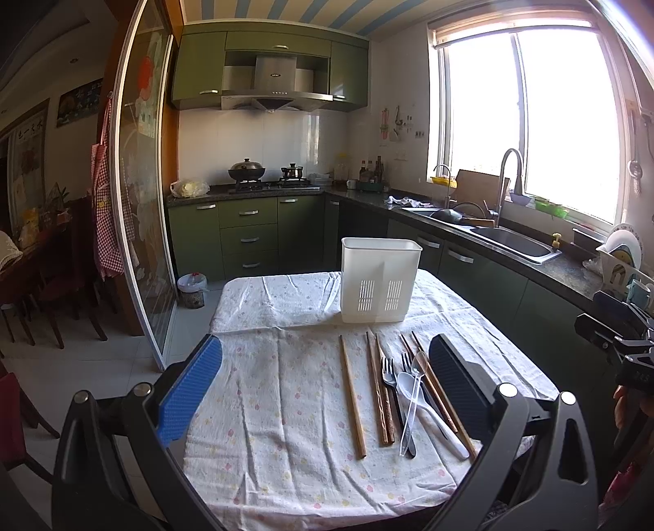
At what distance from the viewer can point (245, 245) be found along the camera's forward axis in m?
1.97

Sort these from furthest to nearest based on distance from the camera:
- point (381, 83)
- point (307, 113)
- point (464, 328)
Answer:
1. point (307, 113)
2. point (381, 83)
3. point (464, 328)

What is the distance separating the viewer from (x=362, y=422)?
282 mm

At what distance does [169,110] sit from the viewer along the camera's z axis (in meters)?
1.53

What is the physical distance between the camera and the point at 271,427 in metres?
0.27

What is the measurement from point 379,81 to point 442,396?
98.05 inches

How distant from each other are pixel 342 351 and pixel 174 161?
230.1 cm

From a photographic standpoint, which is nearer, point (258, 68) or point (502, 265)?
point (502, 265)

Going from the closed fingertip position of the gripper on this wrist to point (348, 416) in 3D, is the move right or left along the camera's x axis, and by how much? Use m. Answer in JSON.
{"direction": "right", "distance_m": 0.032}

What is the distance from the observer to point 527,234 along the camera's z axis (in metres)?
0.98

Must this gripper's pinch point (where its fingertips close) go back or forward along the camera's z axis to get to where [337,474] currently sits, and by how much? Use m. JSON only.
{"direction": "forward", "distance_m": 0.080}

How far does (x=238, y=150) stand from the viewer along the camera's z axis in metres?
2.12

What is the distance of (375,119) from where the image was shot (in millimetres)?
2047

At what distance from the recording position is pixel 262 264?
2099 mm

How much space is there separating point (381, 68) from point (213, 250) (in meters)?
2.24

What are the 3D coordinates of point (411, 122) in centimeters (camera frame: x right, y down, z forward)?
(68.9, -116.0, 168.1)

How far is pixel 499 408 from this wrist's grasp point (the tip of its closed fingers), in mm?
93

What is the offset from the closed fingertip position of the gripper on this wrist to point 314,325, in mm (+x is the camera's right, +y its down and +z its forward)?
(-21, 78, 351)

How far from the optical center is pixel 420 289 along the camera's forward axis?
0.64 metres

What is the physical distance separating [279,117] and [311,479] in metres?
2.63

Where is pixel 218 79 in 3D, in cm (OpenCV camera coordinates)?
(-86.8, -153.9, 148.5)

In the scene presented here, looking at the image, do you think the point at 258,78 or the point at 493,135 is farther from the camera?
the point at 258,78

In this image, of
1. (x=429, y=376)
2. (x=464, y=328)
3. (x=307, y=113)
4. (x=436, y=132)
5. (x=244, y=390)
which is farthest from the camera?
(x=307, y=113)

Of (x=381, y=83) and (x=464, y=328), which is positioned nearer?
(x=464, y=328)

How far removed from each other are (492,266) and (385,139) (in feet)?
5.62

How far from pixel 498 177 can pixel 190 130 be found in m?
2.51

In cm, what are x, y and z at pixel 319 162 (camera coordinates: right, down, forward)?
(-5.8, -110.6, 248.2)
